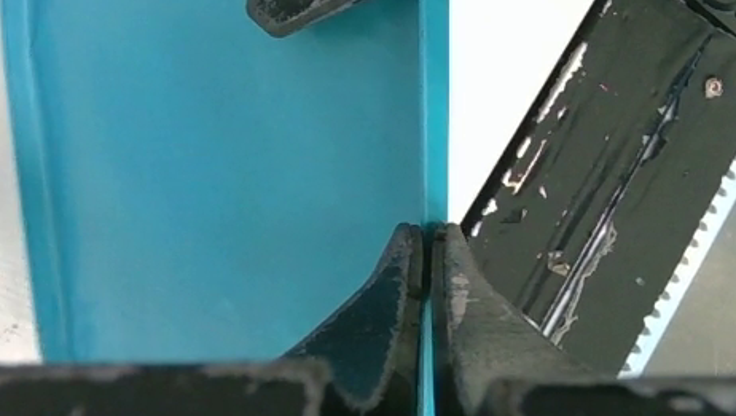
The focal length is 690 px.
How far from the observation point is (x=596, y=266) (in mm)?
350

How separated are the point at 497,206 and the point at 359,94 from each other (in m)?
0.190

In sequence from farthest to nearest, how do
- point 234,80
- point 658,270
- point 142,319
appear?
point 658,270
point 142,319
point 234,80

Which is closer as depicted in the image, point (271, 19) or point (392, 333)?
point (392, 333)

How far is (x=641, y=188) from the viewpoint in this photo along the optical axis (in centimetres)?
34.9

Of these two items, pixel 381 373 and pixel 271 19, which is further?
pixel 271 19

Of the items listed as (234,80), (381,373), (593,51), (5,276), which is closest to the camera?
(381,373)

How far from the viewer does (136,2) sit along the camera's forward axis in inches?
7.84

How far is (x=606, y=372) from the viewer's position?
360mm

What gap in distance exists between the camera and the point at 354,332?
8.8 centimetres

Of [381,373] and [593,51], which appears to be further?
[593,51]

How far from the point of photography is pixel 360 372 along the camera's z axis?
2.92 inches

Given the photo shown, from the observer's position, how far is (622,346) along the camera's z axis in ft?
1.181

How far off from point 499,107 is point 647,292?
130 mm

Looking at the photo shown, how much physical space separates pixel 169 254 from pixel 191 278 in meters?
0.011

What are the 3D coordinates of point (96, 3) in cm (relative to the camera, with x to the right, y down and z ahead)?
(-8.1, -6.1, 20.9)

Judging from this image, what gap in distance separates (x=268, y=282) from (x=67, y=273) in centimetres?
8.9

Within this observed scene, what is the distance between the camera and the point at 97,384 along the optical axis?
3.6cm

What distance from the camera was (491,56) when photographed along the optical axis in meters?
0.322

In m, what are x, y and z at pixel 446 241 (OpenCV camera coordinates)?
(0.015, 0.006, 0.125)

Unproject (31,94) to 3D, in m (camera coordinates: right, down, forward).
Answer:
(-0.109, -0.037, 0.234)

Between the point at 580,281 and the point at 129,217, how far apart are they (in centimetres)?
22.7

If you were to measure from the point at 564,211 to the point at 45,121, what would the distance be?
0.234m
